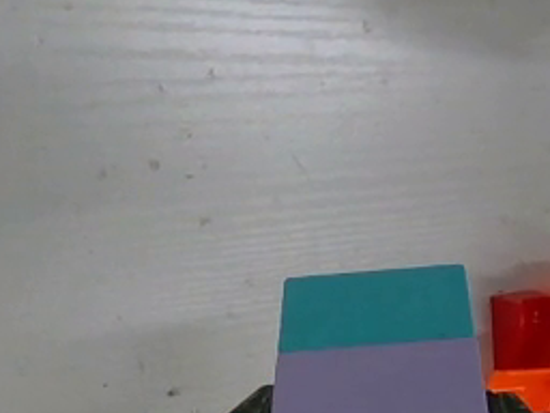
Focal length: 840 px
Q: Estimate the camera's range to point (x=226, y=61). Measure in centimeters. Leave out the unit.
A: 24.1
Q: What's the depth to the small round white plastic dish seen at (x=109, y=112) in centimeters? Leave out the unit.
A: Not found
